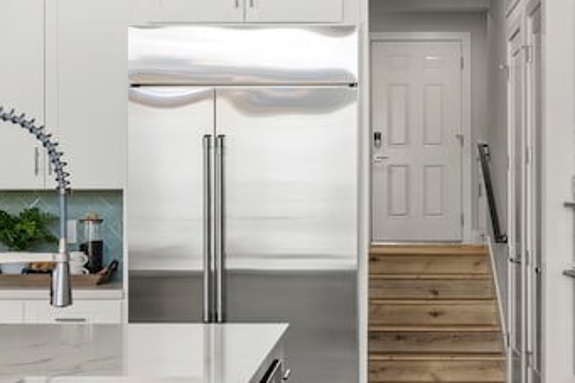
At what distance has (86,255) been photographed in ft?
16.8

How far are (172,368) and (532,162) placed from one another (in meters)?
4.11

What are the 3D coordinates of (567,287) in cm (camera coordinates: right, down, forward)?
(142, 49, 485)

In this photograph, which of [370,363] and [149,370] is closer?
[149,370]

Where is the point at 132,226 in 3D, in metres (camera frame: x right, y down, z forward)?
(-0.70, 0.16, 4.46)

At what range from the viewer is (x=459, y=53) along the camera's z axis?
368 inches

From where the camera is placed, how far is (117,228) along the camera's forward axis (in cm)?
537

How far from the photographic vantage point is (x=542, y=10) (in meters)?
5.13

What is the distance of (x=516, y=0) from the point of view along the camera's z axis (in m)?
6.40

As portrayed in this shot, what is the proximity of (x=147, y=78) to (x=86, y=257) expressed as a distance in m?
1.15

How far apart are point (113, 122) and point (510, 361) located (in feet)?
10.8

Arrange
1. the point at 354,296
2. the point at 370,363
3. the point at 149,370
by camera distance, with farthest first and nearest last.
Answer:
the point at 370,363
the point at 354,296
the point at 149,370

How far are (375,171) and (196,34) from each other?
17.1 ft

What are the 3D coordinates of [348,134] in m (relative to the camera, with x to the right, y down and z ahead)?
(0.27, -0.26, 4.36)

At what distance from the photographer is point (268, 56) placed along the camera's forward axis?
14.5 feet

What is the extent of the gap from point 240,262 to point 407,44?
546cm

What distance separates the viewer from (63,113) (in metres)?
5.05

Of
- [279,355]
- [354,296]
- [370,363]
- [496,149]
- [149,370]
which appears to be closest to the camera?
[149,370]

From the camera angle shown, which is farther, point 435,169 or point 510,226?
point 435,169

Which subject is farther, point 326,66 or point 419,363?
point 419,363

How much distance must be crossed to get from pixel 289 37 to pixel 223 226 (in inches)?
35.4

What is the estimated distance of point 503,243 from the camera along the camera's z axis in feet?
24.9

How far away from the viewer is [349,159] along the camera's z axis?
14.3 feet
